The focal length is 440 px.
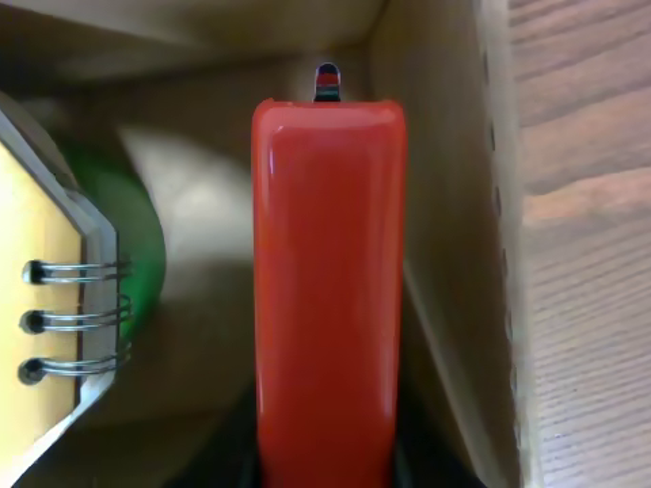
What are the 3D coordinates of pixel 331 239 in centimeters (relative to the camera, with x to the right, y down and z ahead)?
(0.1, -0.1, 6.3)

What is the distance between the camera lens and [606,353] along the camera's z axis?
0.180 metres

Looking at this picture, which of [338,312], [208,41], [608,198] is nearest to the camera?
[338,312]

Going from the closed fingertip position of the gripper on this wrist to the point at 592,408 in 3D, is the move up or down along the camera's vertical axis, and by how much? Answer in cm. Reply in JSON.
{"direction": "down", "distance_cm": 3.5}

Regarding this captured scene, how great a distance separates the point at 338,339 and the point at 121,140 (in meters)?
0.131

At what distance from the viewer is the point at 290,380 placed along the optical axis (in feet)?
0.214

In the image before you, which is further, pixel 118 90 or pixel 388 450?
pixel 118 90

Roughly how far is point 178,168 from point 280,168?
111 mm

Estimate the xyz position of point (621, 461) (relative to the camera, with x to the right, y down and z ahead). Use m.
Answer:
(0.128, 0.094, 0.189)

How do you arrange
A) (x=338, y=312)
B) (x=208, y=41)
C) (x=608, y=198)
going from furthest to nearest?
(x=608, y=198) → (x=208, y=41) → (x=338, y=312)

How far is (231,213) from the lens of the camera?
0.538 ft

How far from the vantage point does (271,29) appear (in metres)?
0.145

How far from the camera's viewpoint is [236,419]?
7.3 centimetres

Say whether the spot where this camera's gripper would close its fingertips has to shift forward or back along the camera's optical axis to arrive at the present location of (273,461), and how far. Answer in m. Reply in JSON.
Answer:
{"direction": "back", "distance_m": 0.028}

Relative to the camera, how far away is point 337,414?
0.067m

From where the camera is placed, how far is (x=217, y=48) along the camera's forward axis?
0.149m

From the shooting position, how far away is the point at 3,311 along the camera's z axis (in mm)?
73

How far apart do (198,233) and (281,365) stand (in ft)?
0.362

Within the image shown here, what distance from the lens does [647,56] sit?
0.161m

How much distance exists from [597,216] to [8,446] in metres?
0.193

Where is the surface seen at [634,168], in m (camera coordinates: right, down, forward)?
(0.118, -0.029, 0.168)

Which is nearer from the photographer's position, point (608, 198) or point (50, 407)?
point (50, 407)

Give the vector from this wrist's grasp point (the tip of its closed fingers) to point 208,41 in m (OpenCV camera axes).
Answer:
(-0.037, -0.101, 0.050)

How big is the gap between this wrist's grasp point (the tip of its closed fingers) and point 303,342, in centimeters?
3.6

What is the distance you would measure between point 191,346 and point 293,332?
12.1 cm

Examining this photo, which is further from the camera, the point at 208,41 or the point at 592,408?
the point at 592,408

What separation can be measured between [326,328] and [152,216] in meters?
0.116
